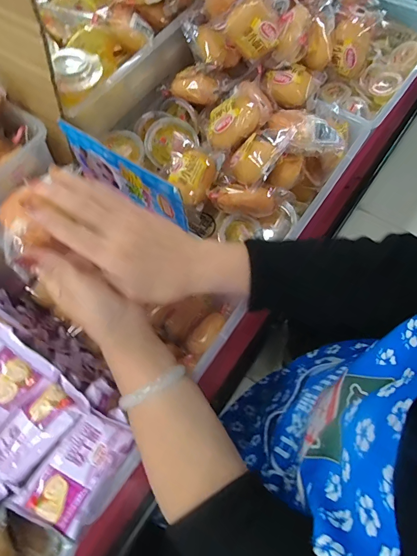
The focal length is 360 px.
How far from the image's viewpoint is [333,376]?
1.840 feet

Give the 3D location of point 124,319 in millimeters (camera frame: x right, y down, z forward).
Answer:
(-79, 38, 340)

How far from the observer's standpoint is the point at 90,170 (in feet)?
1.53

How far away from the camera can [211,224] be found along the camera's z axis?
20.24 inches

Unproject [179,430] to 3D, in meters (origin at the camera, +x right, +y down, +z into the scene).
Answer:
(-0.025, 0.131, 0.314)

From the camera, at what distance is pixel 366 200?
1.71m

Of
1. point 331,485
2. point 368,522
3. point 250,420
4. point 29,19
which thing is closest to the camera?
point 368,522

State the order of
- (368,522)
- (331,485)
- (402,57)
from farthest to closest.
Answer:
(402,57) > (331,485) > (368,522)

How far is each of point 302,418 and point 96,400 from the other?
1.111ft

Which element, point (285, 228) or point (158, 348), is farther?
point (285, 228)

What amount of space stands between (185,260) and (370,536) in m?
0.24

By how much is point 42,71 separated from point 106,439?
0.38 metres

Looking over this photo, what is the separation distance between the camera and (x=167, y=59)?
514 millimetres

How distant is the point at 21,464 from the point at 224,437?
0.584 ft

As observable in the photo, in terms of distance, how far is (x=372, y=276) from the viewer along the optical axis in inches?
16.05

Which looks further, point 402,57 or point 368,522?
point 402,57

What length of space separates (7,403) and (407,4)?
78.3 centimetres

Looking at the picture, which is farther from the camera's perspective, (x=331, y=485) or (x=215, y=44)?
(x=215, y=44)

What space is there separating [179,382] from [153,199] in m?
0.21

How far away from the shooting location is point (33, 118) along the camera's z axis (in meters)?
0.43

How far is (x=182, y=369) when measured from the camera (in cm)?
34.7

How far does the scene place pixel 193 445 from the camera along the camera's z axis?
1.019 feet

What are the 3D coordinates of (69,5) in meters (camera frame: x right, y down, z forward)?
(-0.186, -0.364, 0.489)
